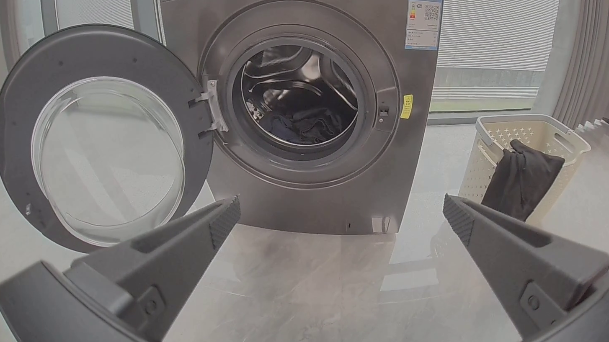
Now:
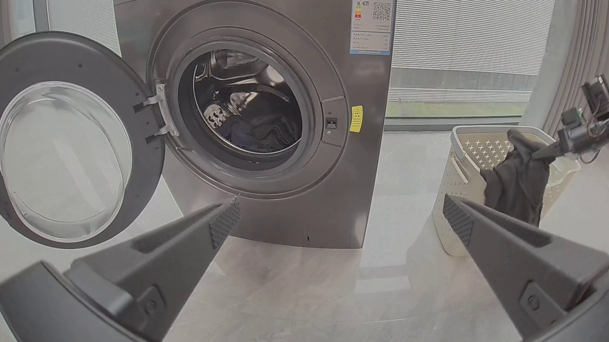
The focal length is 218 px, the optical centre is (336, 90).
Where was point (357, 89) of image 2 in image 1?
[407, 81]
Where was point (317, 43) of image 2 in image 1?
[376, 40]
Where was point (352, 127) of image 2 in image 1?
[403, 114]
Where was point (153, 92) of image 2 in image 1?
[204, 88]
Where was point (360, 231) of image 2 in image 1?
[400, 214]
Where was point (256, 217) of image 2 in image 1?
[301, 207]
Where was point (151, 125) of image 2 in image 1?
[204, 120]
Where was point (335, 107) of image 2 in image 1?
[388, 96]
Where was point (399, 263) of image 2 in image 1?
[432, 244]
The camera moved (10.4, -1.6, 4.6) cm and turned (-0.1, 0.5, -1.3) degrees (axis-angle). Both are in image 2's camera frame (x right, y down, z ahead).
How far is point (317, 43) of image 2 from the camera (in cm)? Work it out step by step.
Match in image 1: (376, 40)
Lens distortion: small
Without the rotation = (376, 40) rotated by (0.1, -0.5, 1.3) degrees = (375, 41)
Parallax in x = 375 - 317 = 58 px
Pixels from centre = 375 - 336 = 39 px
Depth = (focal length × move right - pixels from centre × move ahead) / parallax = (218 × 10.4 - 39 × 4.6) / 58 = (2267.2 - 179.4) / 58 = 2087.8 / 58 = 36.0 cm
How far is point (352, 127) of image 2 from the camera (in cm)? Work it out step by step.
Match in image 1: (403, 114)
Lens distortion: small
Without the rotation = (403, 114) rotated by (0.1, -0.5, 1.3) degrees = (400, 115)
Parallax in x = 400 - 352 = 48 px
Pixels from centre = 400 - 336 = 64 px
Depth = (focal length × move right - pixels from centre × move ahead) / parallax = (218 × 10.4 - 64 × 4.6) / 48 = (2267.2 - 294.4) / 48 = 1972.8 / 48 = 41.1 cm
